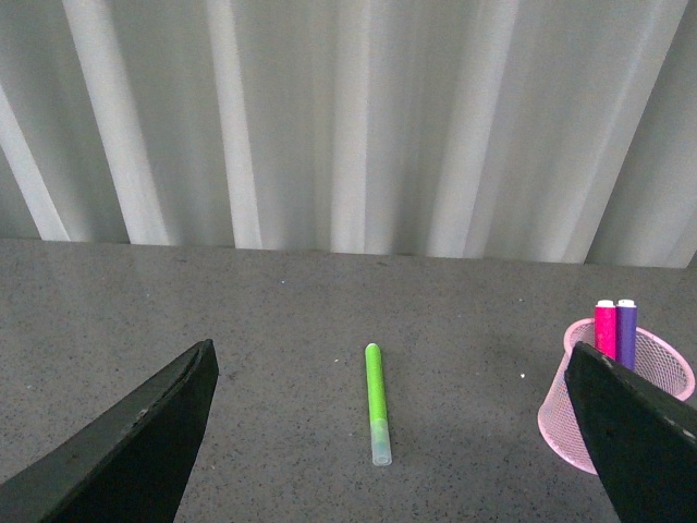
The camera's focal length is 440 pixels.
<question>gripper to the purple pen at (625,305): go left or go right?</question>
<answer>right</answer>
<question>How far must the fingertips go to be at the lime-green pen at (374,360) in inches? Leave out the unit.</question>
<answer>14.0</answer>
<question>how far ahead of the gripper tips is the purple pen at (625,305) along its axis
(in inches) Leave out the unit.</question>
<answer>8.1</answer>
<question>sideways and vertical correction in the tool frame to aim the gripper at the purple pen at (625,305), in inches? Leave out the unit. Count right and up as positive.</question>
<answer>[8.4, -5.1]</answer>
